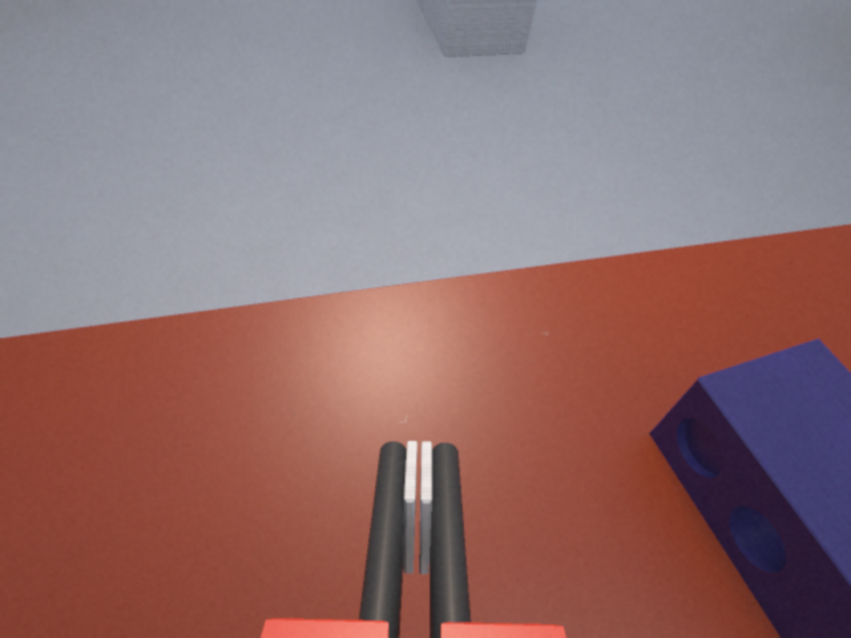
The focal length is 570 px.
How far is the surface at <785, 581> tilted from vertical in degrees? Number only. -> 0
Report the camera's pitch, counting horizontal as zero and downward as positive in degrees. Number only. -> 53
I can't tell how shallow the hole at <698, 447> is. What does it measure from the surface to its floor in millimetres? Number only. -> 3
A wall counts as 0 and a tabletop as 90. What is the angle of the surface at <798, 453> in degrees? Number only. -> 90
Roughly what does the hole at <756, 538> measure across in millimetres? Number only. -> 20
